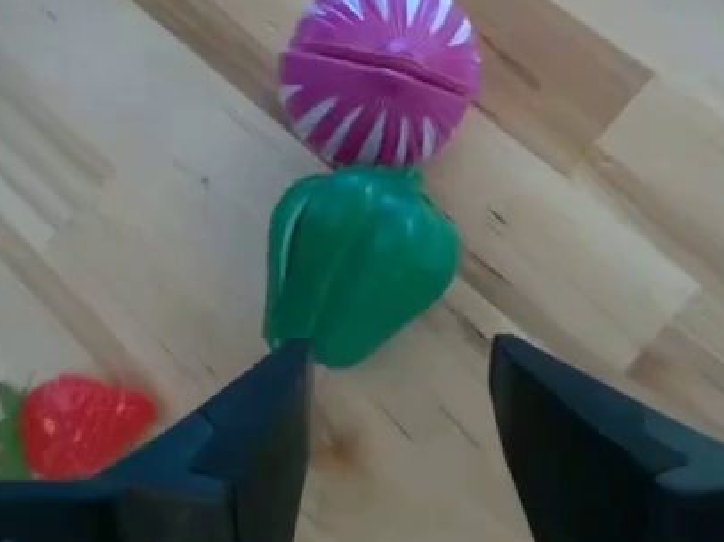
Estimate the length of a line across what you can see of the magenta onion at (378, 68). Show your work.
True span ~ 5.3 cm
Edge pixels: (280, 68), (479, 68)
Apparent span = 479 - 280 = 199 px
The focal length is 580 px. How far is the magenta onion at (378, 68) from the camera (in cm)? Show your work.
Depth = focal length * true span / apparent span = 580 * 5.3 / 199 = 15.4 cm
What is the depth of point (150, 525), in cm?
4.2
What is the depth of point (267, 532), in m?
0.074
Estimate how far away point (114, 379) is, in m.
0.185
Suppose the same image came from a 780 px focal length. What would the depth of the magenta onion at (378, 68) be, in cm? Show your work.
Depth = focal length * true span / apparent span = 780 * 5.3 / 199 = 20.8 cm
